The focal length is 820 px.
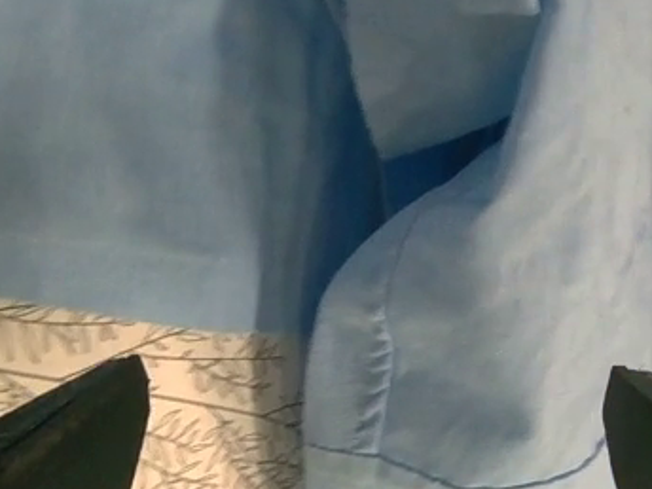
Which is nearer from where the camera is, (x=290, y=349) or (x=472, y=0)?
(x=472, y=0)

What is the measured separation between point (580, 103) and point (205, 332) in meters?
0.11

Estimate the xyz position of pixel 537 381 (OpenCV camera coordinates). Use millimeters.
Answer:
(55, 36, 206)

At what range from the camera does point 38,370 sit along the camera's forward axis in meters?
0.17

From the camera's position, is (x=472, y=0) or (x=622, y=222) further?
(x=622, y=222)

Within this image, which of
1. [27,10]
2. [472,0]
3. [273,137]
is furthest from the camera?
[273,137]

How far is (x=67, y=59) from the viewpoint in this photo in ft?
0.53

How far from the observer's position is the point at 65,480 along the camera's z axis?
0.378ft

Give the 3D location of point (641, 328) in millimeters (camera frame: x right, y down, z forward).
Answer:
(97, 26, 243)

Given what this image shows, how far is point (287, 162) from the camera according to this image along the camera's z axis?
20.3cm

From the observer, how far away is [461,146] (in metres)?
0.21

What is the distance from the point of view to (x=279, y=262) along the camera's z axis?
8.29 inches

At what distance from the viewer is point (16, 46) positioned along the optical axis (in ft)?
0.51

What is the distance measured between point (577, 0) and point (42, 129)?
0.399 feet

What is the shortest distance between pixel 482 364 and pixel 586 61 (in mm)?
78

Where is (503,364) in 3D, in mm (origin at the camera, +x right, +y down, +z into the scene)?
(45, 30, 201)

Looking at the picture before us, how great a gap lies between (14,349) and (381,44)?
0.338 ft

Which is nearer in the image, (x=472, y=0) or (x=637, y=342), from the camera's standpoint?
(x=472, y=0)

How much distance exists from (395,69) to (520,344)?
7.4 centimetres

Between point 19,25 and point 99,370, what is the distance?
65 millimetres

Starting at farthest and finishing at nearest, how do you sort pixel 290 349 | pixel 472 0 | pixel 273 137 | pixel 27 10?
pixel 290 349, pixel 273 137, pixel 472 0, pixel 27 10

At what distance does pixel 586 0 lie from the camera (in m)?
0.19

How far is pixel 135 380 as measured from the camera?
0.15 metres
